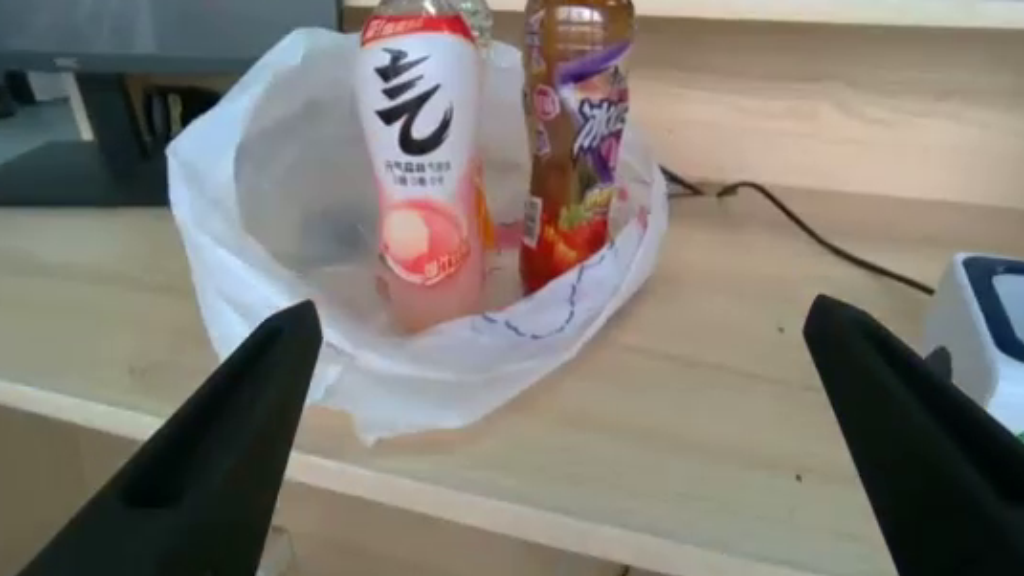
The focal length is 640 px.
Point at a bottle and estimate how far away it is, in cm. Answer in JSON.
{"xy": [577, 29], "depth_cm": 32.9}
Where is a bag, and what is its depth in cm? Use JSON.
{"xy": [270, 180], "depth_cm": 39.1}
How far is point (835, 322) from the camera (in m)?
0.115
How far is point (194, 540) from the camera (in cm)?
7.4
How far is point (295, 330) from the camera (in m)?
0.110
